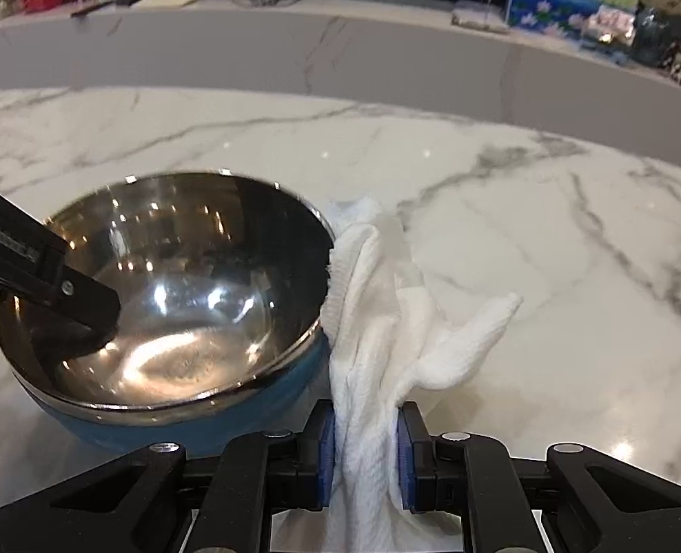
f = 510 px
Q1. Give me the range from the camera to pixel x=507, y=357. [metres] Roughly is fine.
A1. 0.24 m.

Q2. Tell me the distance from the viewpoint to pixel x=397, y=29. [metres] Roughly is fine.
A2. 1.24 m.

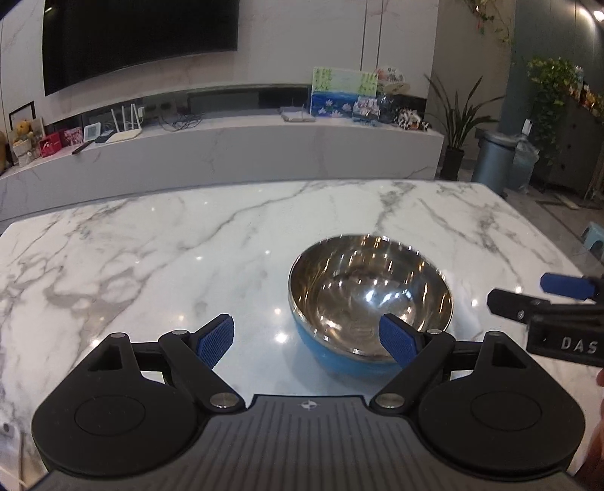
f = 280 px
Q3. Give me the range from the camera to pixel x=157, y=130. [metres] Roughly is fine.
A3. 1.20 m.

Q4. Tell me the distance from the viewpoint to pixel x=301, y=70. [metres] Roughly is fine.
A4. 1.31 m.

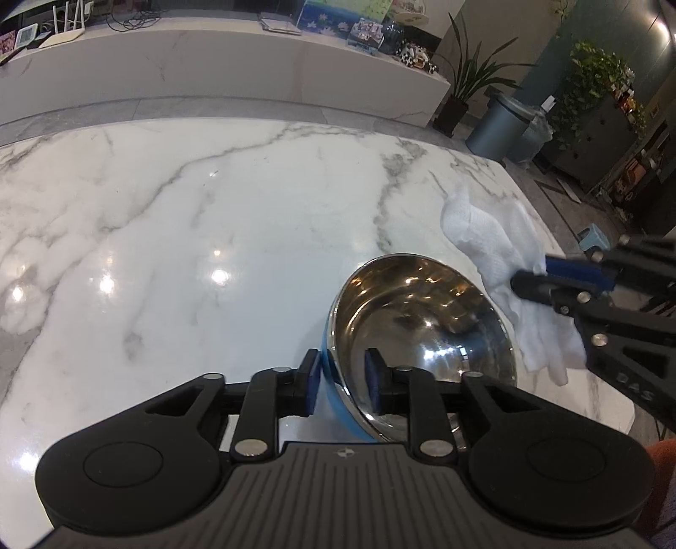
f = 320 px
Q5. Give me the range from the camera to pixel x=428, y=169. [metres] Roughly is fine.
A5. 0.43 m.

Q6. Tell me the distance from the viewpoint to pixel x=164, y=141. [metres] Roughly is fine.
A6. 0.28 m.

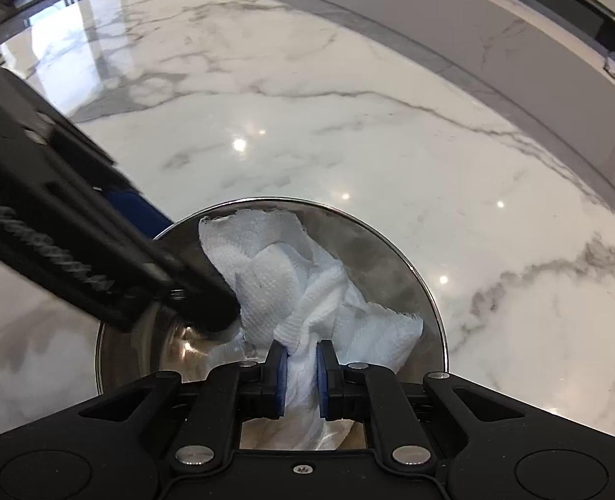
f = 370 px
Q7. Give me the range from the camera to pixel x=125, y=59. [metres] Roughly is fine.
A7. 0.33 m.

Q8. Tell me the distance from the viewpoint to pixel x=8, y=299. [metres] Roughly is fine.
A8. 0.19 m.

